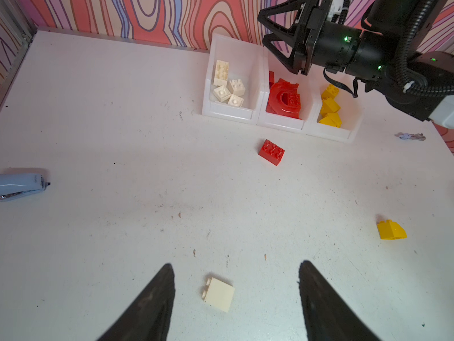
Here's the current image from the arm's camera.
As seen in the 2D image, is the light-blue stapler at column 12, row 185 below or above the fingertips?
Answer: above
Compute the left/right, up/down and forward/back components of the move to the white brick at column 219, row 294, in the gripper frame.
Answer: 0.8 in to the left, then 7.8 in down, then 4.4 in forward
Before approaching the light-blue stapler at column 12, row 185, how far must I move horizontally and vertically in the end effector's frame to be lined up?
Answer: 12.1 in to the left, then 2.2 in down
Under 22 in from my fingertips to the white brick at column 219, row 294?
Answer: yes
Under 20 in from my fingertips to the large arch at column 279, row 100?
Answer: yes
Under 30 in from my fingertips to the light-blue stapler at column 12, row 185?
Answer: yes
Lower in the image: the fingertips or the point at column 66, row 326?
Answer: the point at column 66, row 326
